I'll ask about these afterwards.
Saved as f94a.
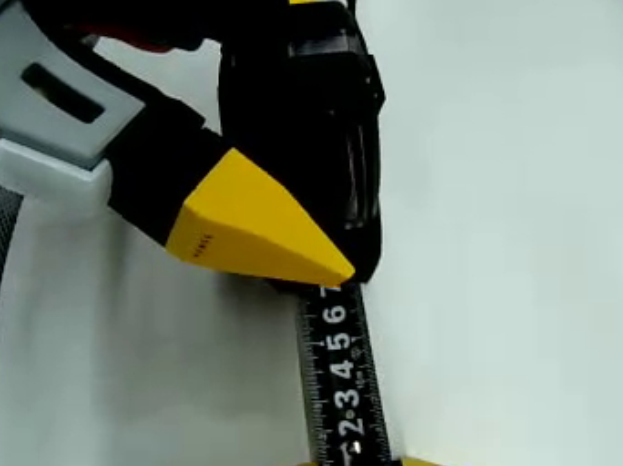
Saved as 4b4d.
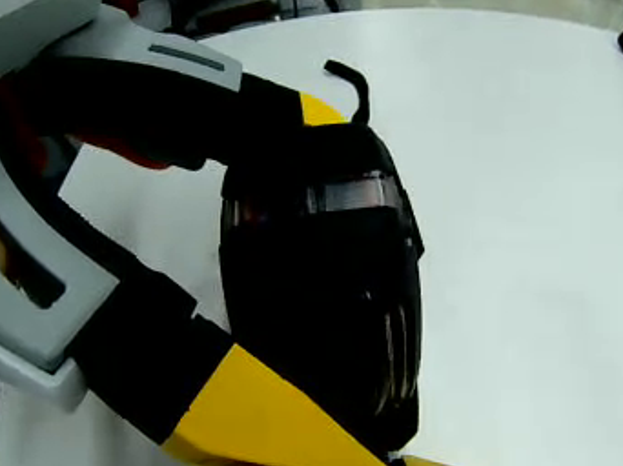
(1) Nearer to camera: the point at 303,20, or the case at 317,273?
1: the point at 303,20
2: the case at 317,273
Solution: 2
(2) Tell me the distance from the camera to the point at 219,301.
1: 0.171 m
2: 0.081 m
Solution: 1
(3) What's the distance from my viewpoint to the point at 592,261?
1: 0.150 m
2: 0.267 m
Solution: 1
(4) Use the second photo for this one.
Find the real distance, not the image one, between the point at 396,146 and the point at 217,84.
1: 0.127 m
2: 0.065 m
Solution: 1
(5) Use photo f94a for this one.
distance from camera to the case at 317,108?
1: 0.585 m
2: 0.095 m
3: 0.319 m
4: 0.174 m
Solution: 2
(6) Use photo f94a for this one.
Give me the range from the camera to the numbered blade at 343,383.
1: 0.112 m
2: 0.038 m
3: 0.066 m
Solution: 1
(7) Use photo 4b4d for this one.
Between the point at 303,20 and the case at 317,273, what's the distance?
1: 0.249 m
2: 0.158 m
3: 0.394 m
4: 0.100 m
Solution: 3
